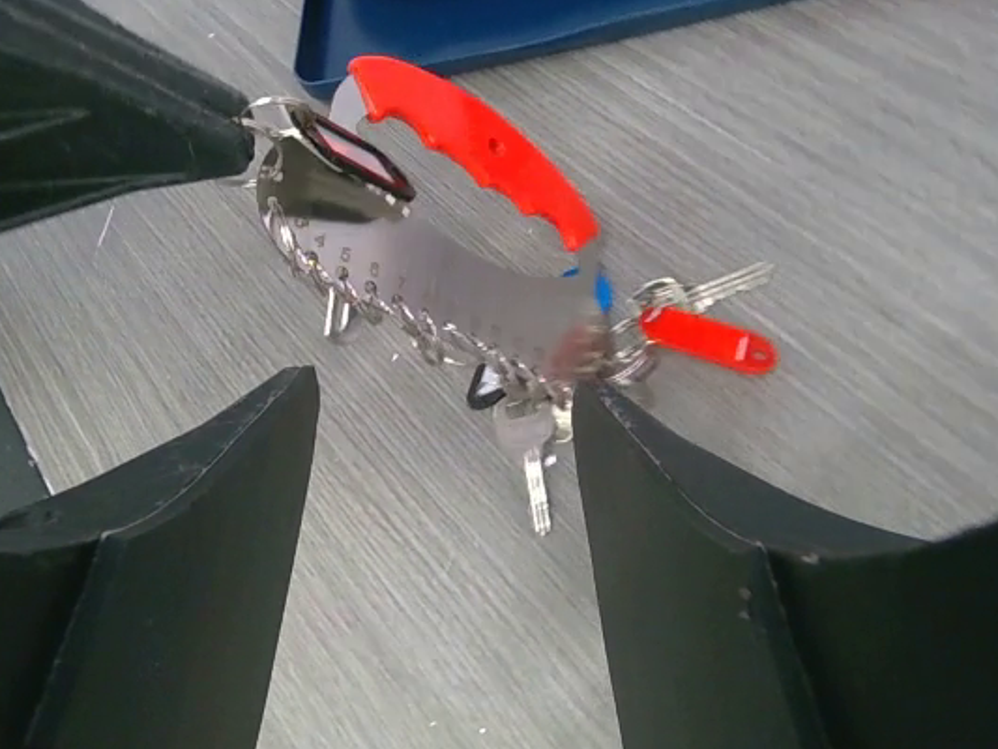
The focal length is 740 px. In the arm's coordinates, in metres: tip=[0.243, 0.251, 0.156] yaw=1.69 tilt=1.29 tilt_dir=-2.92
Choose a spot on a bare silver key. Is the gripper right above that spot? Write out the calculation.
Bare silver key: pixel (532, 457)
Spot straight below the gripper: (574, 491)
Gap right in the picture ~ -0.015 m
Gap up in the picture ~ 0.013 m
Picture right, in the arm's axes = (cos(yaw), sin(yaw)) = (cos(1.69), sin(1.69)) = (-0.119, 0.993)
Picture up, in the arm's axes = (-sin(yaw), cos(yaw)) = (-0.993, -0.119)
Move = gap right * picture right + gap up * picture up = -0.015 * (-0.119, 0.993) + 0.013 * (-0.993, -0.119) = (-0.011, -0.016) m
New position = tip + move = (0.243, 0.251) + (-0.011, -0.016) = (0.232, 0.235) m
Length of the move = sqrt((-0.011)**2 + (-0.016)**2) = 0.019 m
Lined up (within 0.02 m)? 0.019 < 0.02, so yes
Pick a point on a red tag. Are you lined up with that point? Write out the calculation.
Red tag: pixel (704, 339)
Spot straight below the gripper: (574, 491)
Gap right in the picture ~ 0.052 m
Gap up in the picture ~ 0.048 m
Picture right, in the arm's axes = (cos(yaw), sin(yaw)) = (cos(1.69), sin(1.69)) = (-0.119, 0.993)
Picture up, in the arm's axes = (-sin(yaw), cos(yaw)) = (-0.993, -0.119)
Move = gap right * picture right + gap up * picture up = 0.052 * (-0.119, 0.993) + 0.048 * (-0.993, -0.119) = (-0.054, 0.046) m
New position = tip + move = (0.243, 0.251) + (-0.054, 0.046) = (0.189, 0.297) m
Length of the move = sqrt((-0.054)**2 + 0.046**2) = 0.071 m
Lined up (within 0.02 m)? 0.071 >= 0.02, so no
